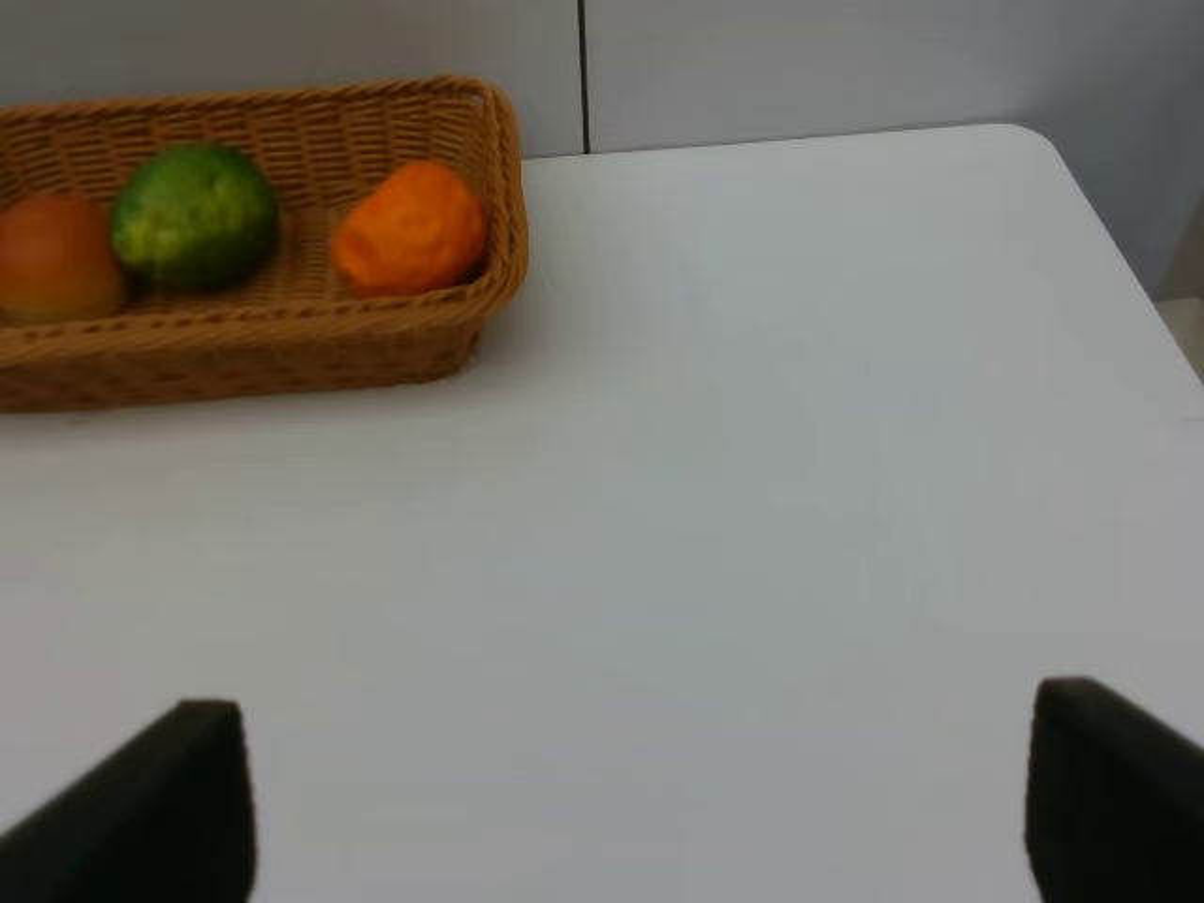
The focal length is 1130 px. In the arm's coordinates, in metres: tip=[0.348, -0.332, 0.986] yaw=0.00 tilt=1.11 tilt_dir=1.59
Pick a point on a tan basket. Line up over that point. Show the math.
Tan basket: pixel (290, 330)
Going straight down, the gripper lands: below the image
Offset right in the image ≈ -0.143 m
Offset up in the image ≈ 0.306 m
Image right, in the arm's axes = (cos(yaw), sin(yaw)) = (cos(0.00), sin(0.00)) = (1.000, 0.000)
Image up, in the arm's axes = (-sin(yaw), cos(yaw)) = (0.000, 1.000)
Move = offset right · image right + offset up · image up = -0.143 · (1.000, 0.000) + 0.306 · (0.000, 1.000) = (-0.143, 0.306) m
Target = tip + move = (0.348, -0.332) + (-0.143, 0.306) = (0.205, -0.026) m
Distance to move = √((-0.143)² + 0.306²) = 0.338 m
Already lined up (within 0.02 m)? 0.338 ≥ 0.02, so no
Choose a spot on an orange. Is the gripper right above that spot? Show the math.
Orange: pixel (411, 239)
Going straight down, the gripper lands: below the image
Offset right in the image ≈ -0.096 m
Offset up in the image ≈ 0.357 m
Image right, in the arm's axes = (cos(yaw), sin(yaw)) = (cos(0.00), sin(0.00)) = (1.000, 0.000)
Image up, in the arm's axes = (-sin(yaw), cos(yaw)) = (0.000, 1.000)
Move = offset right · image right + offset up · image up = -0.096 · (1.000, 0.000) + 0.357 · (0.000, 1.000) = (-0.096, 0.357) m
Target = tip + move = (0.348, -0.332) + (-0.096, 0.357) = (0.252, 0.025) m
Distance to move = √((-0.096)² + 0.357²) = 0.370 m
Lined up (within 0.02 m)? 0.370 ≥ 0.02, so no
